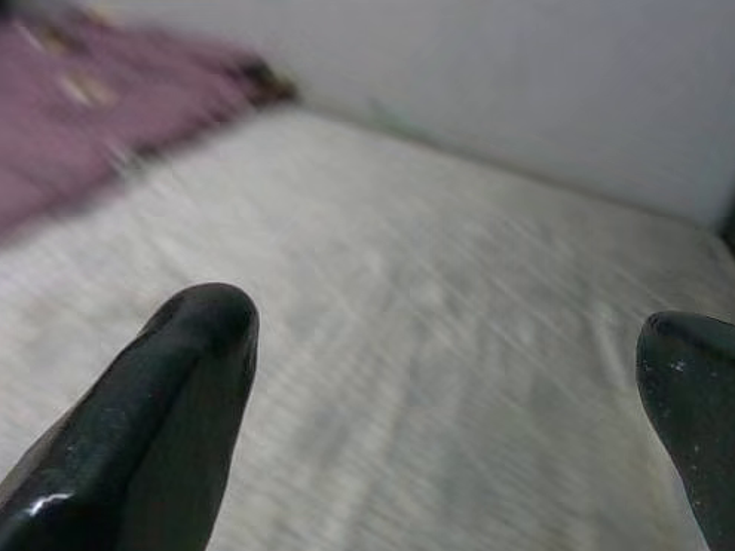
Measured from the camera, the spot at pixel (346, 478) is 0.57 metres away.
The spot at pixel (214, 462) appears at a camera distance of 0.09 metres.
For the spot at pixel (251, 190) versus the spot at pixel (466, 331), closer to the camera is the spot at pixel (466, 331).
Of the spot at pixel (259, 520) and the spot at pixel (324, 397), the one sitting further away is the spot at pixel (324, 397).
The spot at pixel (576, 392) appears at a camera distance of 0.75 metres.
